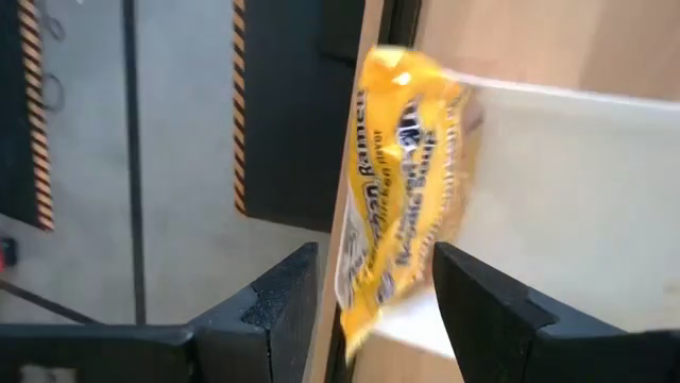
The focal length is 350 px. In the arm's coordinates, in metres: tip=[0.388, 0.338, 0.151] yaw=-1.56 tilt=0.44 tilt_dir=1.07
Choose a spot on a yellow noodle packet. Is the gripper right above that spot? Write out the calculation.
Yellow noodle packet: at (398, 182)
Where the gripper would land: (403, 227)
Offset right in the image ≈ -0.003 m
Offset up in the image ≈ 0.019 m
Image right, in the arm's axes = (cos(yaw), sin(yaw)) = (cos(-1.56), sin(-1.56)) = (0.011, -1.000)
Image up, in the arm's axes = (-sin(yaw), cos(yaw)) = (1.000, 0.011)
Move = offset right · image right + offset up · image up = -0.003 · (0.011, -1.000) + 0.019 · (1.000, 0.011) = (0.019, 0.003) m
New position = tip + move = (0.388, 0.338) + (0.019, 0.003) = (0.407, 0.341) m
Length of the move = √(0.019² + 0.003²) = 0.019 m
Lined up (within 0.02 m)? 0.019 < 0.02, so yes
